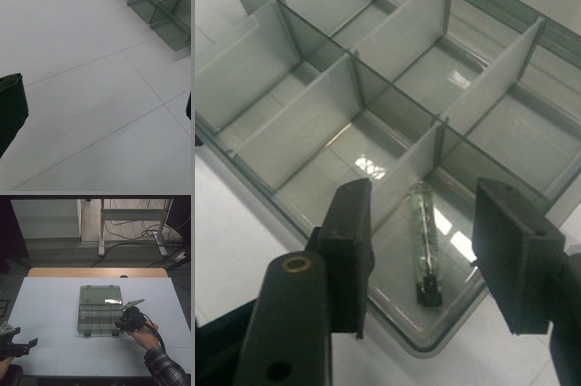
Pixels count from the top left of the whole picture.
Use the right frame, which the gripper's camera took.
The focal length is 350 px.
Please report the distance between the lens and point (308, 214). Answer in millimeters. 162 millimeters.
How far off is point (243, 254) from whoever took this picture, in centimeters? 15.9 centimeters.
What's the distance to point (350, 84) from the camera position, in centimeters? 15.4 centimeters.
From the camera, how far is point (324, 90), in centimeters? 14.3 centimeters.
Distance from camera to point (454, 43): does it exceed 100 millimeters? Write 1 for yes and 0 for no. 1
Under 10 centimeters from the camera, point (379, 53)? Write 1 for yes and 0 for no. 0
